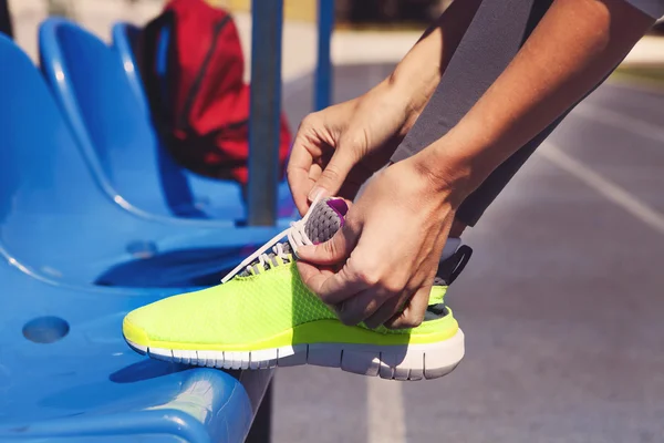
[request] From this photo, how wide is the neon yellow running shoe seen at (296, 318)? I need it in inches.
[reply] approx. 4 inches
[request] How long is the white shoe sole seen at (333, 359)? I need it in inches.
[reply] approx. 10 inches
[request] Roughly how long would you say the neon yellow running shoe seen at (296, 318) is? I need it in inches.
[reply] approx. 10 inches
